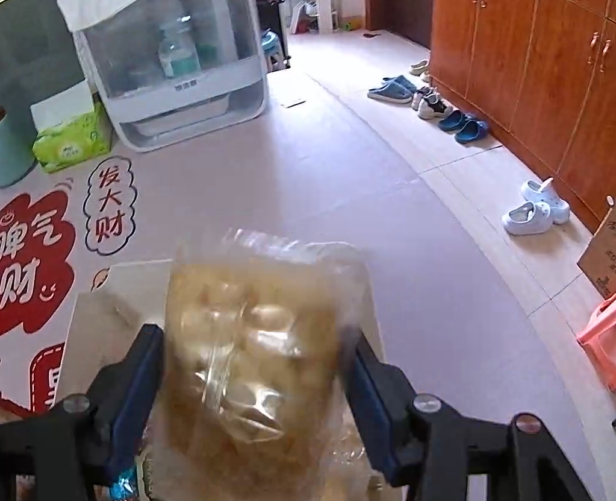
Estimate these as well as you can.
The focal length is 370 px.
(1) How far off is the spot at (x=355, y=204) from whoever took this picture? (in inches) Tell me briefly.
Solution: It's 17.4 in away.
(2) What is the depth separation between the spot at (x=351, y=329) and the spot at (x=560, y=315), the farther of the two? (in inches) Tell me briefly.
Solution: Approximately 39.6 in.
(3) Tell me how far into the scene the spot at (x=482, y=104) sits, measured from the camera. (in inches) Tell me briefly.
Solution: That's 66.6 in.
(4) I'm checking: the spot at (x=522, y=93) further than 20 in from the camera?
Solution: yes
(5) The spot at (x=49, y=421) and the spot at (x=231, y=354): which is further from the camera? Tell me briefly.
Solution: The spot at (x=231, y=354) is the farther one.
(6) Report the point-to-point distance between the spot at (x=49, y=421) and the spot at (x=231, y=354). (in inches) Tell me briefly.
Solution: It comes to 1.9 in.
